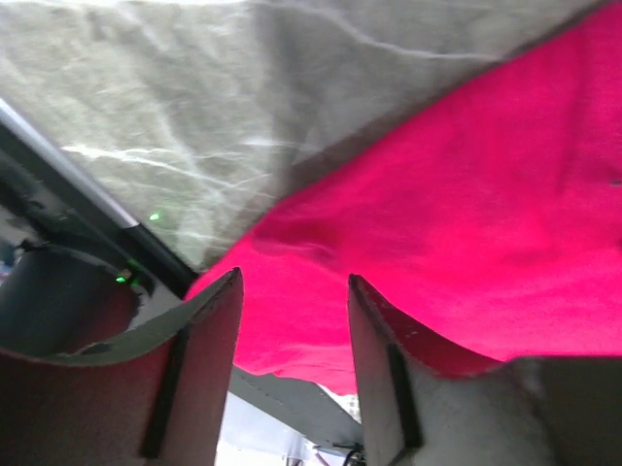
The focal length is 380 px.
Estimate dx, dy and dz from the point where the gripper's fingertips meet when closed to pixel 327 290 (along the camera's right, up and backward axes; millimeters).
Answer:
(15, -10, -44)

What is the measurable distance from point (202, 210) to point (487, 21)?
0.409 ft

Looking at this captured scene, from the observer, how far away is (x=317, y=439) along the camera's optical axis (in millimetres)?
619

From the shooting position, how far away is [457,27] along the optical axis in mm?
88

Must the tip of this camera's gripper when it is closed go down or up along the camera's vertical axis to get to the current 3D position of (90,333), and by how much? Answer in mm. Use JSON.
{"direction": "down", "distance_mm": 28}

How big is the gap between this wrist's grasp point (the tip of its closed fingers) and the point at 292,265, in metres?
0.027

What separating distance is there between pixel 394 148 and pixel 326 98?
2.5cm

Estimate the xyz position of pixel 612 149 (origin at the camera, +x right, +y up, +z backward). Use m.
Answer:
(0.080, 0.023, -0.099)

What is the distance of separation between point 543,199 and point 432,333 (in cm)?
6.4

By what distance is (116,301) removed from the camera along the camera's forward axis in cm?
18.8

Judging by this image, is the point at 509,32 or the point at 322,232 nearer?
the point at 509,32

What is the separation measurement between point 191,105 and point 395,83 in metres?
0.064

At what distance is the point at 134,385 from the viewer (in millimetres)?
60

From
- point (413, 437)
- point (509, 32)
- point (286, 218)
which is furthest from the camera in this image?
point (286, 218)

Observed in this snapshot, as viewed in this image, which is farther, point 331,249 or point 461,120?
point 331,249

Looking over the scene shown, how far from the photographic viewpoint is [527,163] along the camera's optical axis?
0.110 metres

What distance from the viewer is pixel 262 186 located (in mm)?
147

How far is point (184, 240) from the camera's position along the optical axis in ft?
0.626

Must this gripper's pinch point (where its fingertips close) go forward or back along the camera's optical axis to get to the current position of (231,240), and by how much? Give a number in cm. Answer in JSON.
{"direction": "forward", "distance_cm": 3.3}

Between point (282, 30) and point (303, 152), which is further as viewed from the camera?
point (303, 152)

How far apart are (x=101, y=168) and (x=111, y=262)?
2.08 inches

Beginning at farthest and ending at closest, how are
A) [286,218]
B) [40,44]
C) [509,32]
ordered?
1. [286,218]
2. [40,44]
3. [509,32]

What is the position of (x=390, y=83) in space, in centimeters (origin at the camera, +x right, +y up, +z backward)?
(2.2, 4.1, -10.2)

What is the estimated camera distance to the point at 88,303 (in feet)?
0.581

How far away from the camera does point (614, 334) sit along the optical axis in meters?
0.176

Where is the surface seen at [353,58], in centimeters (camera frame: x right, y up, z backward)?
(1.1, 4.6, -9.9)

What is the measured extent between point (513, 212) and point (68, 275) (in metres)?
0.190
